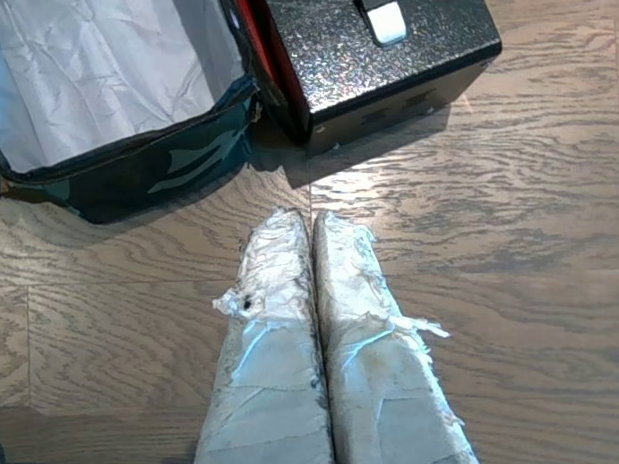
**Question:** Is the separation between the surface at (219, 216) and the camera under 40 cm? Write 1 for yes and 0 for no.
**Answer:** 0

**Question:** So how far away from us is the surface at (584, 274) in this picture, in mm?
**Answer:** ~585 mm

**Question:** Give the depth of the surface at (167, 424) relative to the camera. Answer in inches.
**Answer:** ~21.8 in

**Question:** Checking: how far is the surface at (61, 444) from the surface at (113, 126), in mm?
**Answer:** ~326 mm

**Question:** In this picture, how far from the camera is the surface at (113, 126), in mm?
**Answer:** ~580 mm

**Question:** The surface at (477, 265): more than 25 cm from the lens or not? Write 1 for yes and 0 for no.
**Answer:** 1

